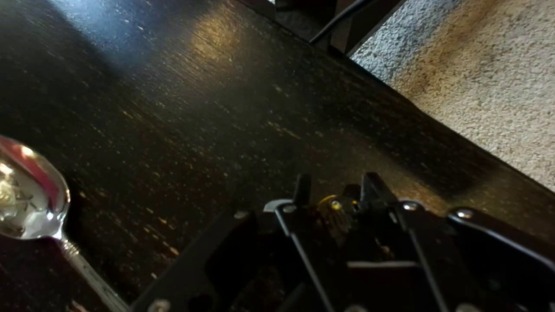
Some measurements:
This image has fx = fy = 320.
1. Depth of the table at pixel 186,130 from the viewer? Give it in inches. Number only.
7.5
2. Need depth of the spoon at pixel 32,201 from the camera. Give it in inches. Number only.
6.4
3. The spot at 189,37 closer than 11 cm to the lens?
No
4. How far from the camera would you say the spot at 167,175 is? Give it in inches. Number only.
7.2
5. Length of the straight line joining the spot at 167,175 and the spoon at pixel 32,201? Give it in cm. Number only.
6.6
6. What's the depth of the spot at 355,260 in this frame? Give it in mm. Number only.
156
